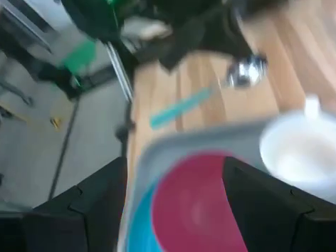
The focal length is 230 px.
Q1. To get my fingers lined up with the teal-handled spoon at column 182, row 108, which way and how far do I move sideways?
Options: 5 cm right | 5 cm left
A1. 5 cm right

Q2. Please estimate how far the teal-handled spoon at column 182, row 108 lies ahead of the gripper tips along its pointing axis.
Options: 7 cm | 22 cm | 13 cm | 39 cm
A2. 39 cm

